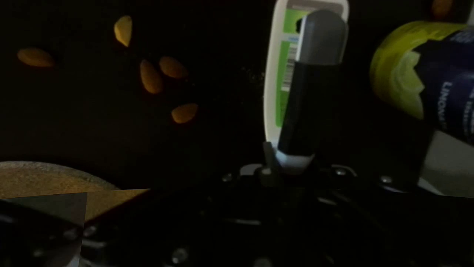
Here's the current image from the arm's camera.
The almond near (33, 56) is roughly 1.1 cm across.
